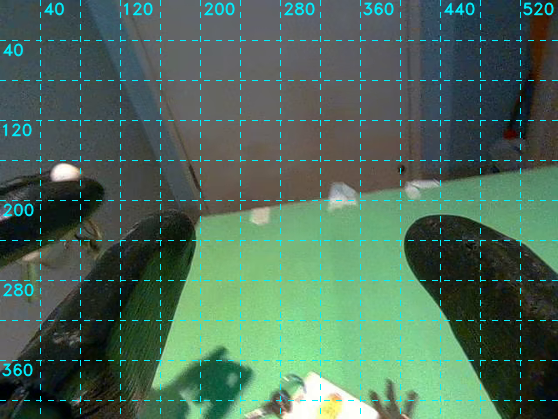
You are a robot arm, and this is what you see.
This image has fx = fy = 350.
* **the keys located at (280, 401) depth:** 32.5 centimeters
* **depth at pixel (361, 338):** 35.5 centimeters
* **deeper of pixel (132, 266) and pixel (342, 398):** Pixel (342, 398)
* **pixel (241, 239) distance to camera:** 55.5 centimeters
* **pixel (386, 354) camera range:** 33.4 centimeters
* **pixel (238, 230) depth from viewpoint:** 57.5 centimeters
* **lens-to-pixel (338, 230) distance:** 50.5 centimeters
